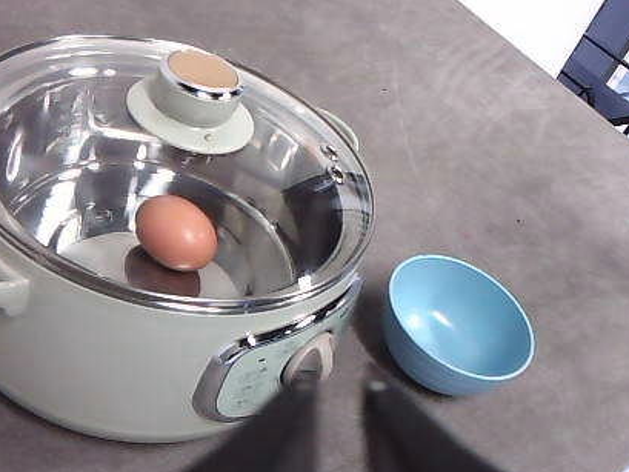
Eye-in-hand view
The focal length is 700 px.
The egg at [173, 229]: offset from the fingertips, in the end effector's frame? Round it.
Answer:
left 10 cm, down 7 cm and forward 30 cm
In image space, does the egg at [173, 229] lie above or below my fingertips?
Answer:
above
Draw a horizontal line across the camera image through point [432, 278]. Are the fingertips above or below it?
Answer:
below
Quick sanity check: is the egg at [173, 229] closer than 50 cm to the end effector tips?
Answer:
yes
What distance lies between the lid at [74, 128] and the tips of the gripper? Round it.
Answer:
37 cm
